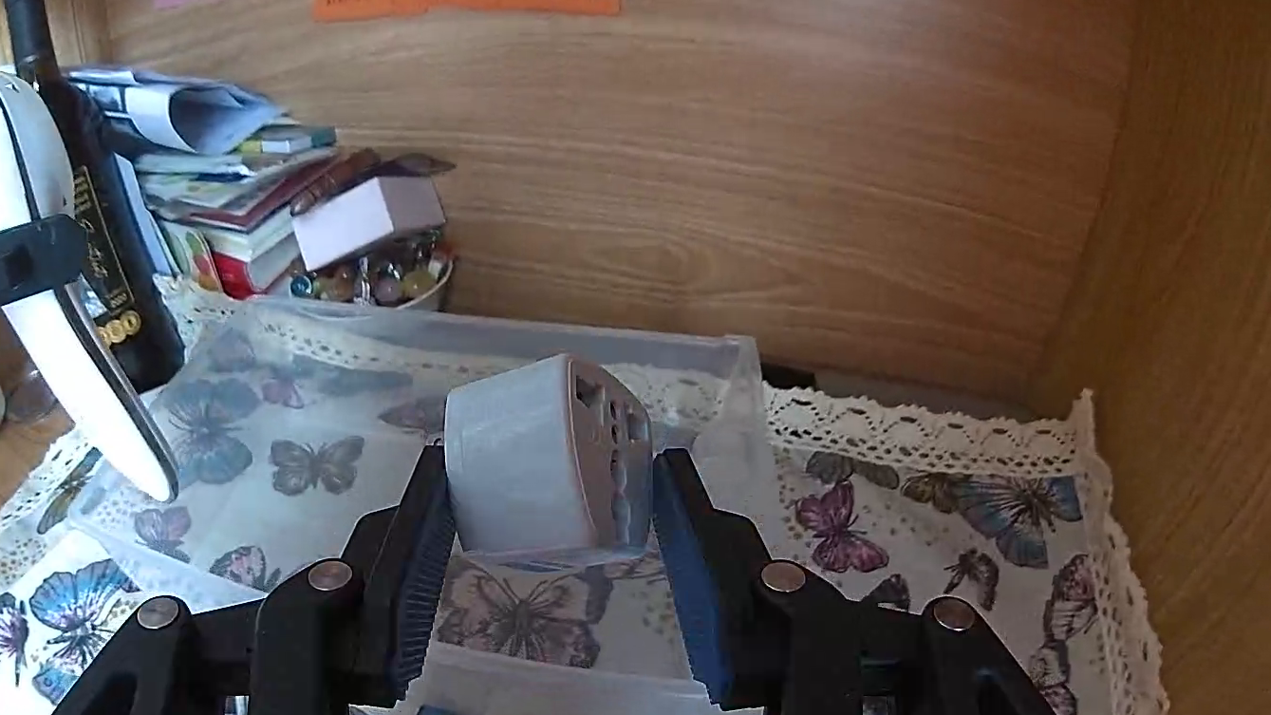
Width of the grey plastic cube travel adapter greater than 1 inch? (yes/no) -> yes
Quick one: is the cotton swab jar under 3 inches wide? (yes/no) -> cotton swab jar not found
